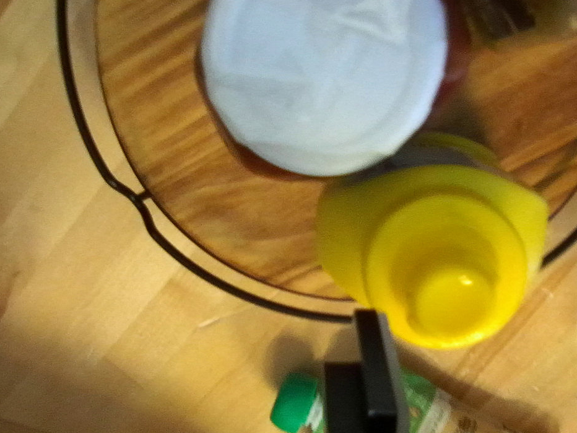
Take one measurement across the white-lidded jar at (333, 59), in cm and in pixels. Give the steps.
Actual size ≈ 5.4 cm
Opposite edges: (201, 59), (446, 59)
Apparent size = 446 − 201 = 245 px
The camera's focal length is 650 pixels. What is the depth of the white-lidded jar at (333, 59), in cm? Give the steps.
Depth = focal length × actual size ÷ apparent size = 650 × 5.4 ÷ 245 = 14.3 cm
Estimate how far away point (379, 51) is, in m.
0.134
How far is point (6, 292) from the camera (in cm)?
35.3
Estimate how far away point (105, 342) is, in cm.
35.7
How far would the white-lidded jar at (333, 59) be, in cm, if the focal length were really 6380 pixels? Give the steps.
Depth = focal length × actual size ÷ apparent size = 6380 × 5.4 ÷ 245 = 140.6 cm
